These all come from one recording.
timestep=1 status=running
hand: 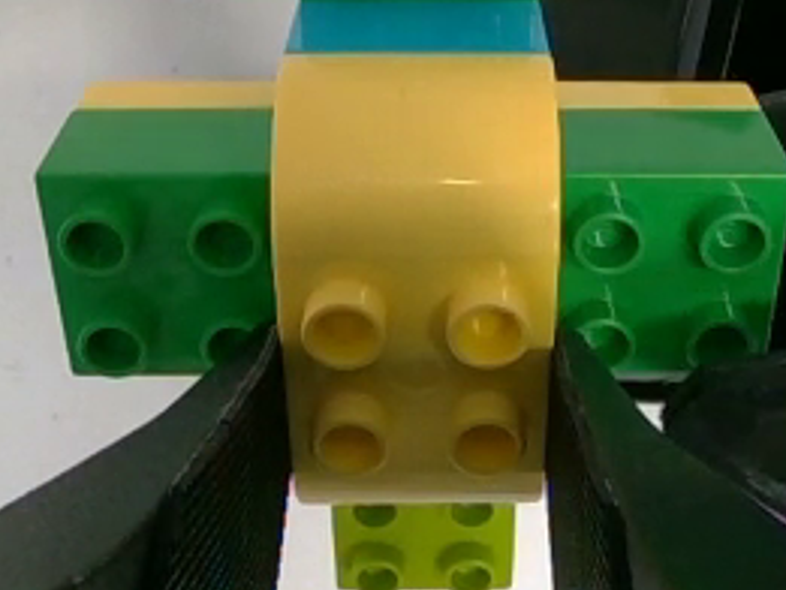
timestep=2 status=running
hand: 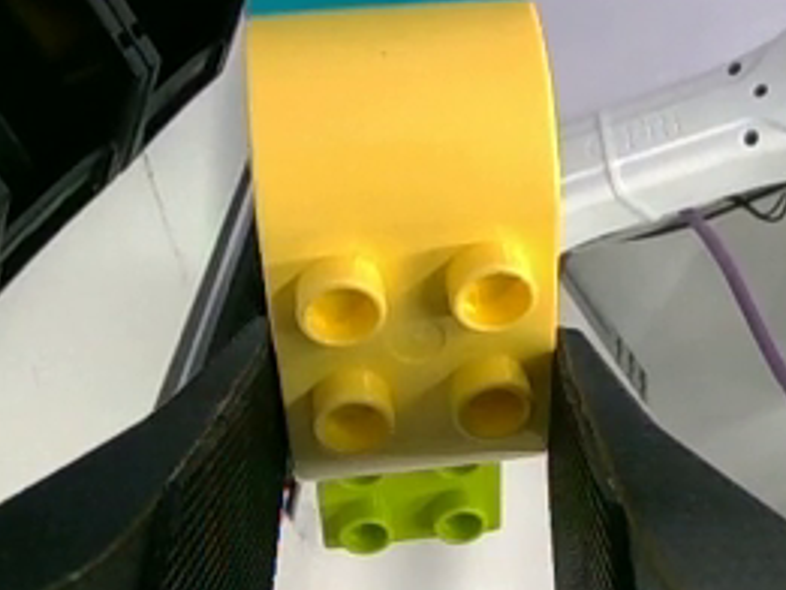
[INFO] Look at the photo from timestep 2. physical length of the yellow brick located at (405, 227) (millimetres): 54
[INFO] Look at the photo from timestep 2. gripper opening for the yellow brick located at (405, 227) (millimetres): 31
